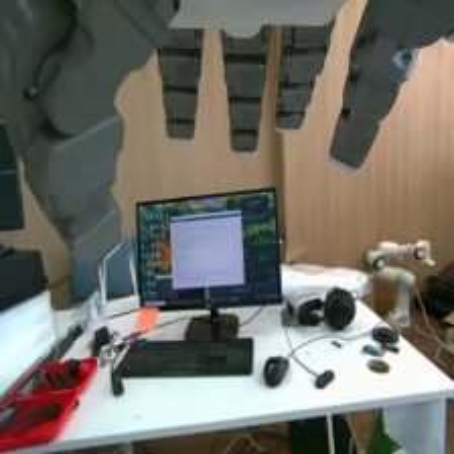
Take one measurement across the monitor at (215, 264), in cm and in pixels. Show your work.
Physical size ≈ 54.3 cm
Edges: (138, 269), (277, 261)
Size in the image = √((277 - 138)² + (269 - 261)²) = 139 px
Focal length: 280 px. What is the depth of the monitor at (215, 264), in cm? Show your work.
Depth = focal length · physical size / size in the image = 280 · 54.3 / 139 = 109.4 cm
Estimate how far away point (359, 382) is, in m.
0.76
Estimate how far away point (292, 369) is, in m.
0.84
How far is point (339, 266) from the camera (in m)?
2.66
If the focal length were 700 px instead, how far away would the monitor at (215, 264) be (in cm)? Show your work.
Depth = focal length · physical size / size in the image = 700 · 54.3 / 139 = 273.5 cm
